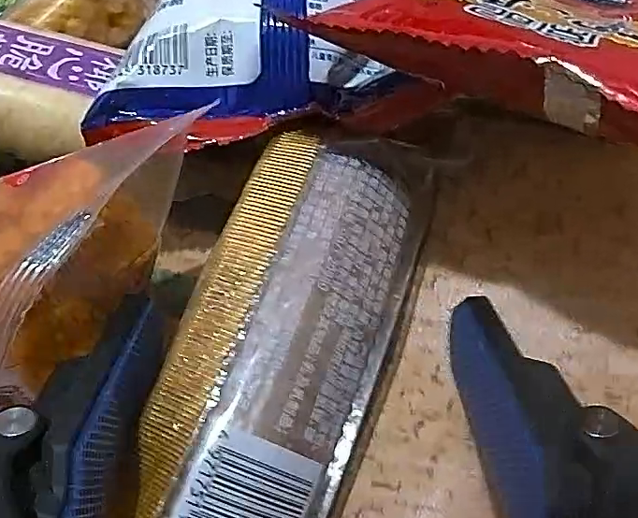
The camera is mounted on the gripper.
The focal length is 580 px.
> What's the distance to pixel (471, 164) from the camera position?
0.15 m
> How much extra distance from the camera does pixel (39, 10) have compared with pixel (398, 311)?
0.06 m
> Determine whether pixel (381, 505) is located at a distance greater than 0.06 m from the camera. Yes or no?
yes
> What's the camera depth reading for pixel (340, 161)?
0.12 m
